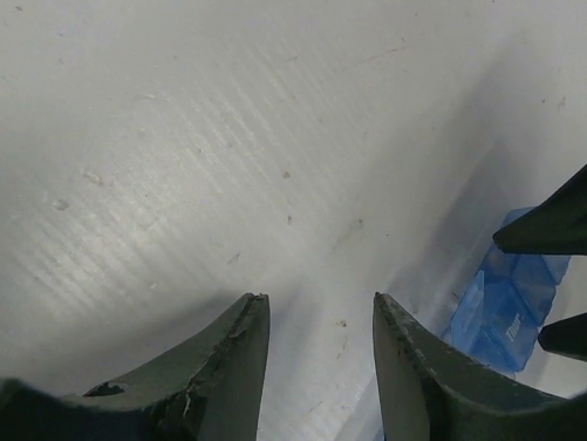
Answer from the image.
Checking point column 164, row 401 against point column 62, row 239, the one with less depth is point column 164, row 401.
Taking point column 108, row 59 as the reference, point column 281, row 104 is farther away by 3.4 centimeters.
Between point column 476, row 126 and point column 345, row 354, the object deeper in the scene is point column 476, row 126.
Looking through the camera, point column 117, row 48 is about 14.5 centimeters away.
